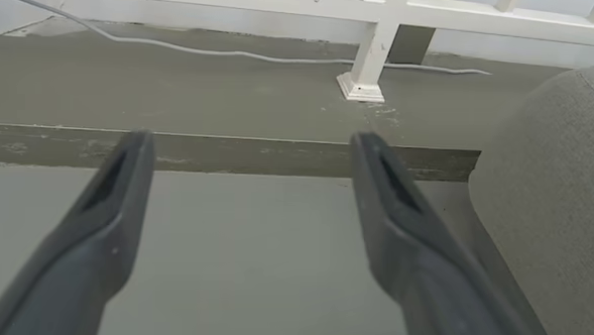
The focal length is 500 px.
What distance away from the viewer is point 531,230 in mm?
581

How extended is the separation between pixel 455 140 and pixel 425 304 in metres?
0.81

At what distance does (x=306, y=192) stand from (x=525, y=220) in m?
0.31

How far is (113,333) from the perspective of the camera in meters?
0.54

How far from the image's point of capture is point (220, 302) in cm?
60.8

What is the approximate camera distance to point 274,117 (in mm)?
783

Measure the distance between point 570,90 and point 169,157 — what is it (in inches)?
20.17

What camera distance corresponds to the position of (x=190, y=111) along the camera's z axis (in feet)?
2.45

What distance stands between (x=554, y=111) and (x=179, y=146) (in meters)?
0.47

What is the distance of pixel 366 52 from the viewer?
831mm

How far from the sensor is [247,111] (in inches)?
30.67

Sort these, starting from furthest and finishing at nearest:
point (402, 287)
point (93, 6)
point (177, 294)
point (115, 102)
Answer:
point (93, 6) > point (115, 102) > point (177, 294) > point (402, 287)

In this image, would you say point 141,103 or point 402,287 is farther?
point 141,103

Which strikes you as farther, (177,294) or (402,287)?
(177,294)

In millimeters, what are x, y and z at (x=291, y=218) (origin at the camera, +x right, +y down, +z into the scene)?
(-10, 73, 734)

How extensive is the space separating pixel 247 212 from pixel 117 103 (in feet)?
0.84

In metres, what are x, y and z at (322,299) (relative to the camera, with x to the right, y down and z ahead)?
(0.029, 0.164, 0.648)

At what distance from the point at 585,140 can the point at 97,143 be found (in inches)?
23.31

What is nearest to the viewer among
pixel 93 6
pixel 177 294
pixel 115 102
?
pixel 177 294

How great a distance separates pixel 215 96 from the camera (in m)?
0.79

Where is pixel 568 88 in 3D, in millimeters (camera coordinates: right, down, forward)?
(297, -89, 574)

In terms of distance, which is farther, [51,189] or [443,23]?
[443,23]

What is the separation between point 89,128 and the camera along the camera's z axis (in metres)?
0.66
